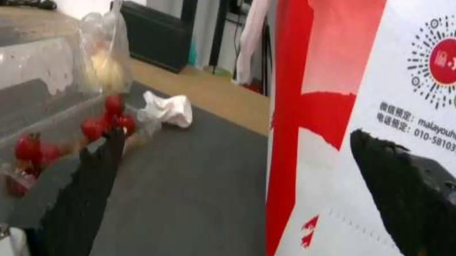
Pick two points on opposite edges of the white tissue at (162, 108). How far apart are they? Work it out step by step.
Real size ≈ 8.4 cm
Edge pixels: (145, 105), (191, 113)
Size in the image = √((191 − 145)² + (113 − 105)²) = 47 px
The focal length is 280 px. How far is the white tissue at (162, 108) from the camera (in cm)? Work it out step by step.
Distance = focal length × real size ÷ size in the image = 280 × 8.4 ÷ 47 = 50.0 cm
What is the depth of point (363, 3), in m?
0.192
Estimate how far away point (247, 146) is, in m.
0.512
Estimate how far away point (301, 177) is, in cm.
22.9
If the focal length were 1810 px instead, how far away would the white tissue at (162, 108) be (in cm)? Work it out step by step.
Distance = focal length × real size ÷ size in the image = 1810 × 8.4 ÷ 47 = 323.5 cm
